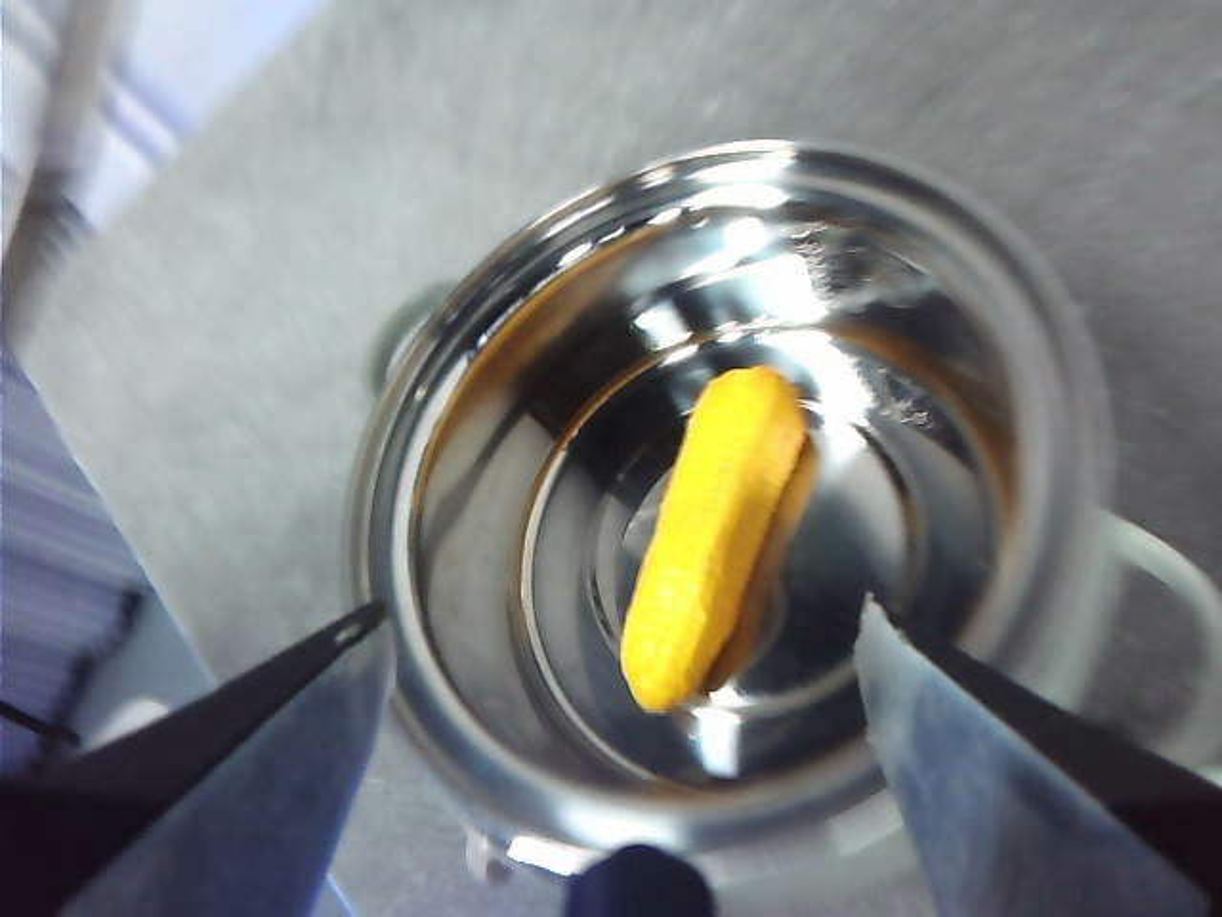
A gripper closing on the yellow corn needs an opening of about 1.5 inches.
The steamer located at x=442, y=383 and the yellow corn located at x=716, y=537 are 4.7 inches apart.
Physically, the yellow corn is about 5.3 inches in length.
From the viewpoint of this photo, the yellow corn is 11.8 inches away.
